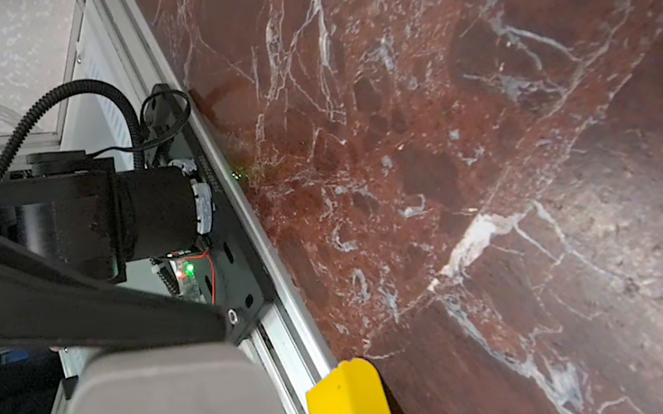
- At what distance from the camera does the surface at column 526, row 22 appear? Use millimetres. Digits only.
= 237
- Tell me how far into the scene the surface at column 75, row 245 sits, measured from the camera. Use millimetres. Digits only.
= 325
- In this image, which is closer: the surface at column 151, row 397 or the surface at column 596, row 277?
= surface at column 151, row 397
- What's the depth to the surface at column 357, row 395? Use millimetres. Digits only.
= 310
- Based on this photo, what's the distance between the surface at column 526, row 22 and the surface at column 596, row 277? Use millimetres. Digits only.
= 88
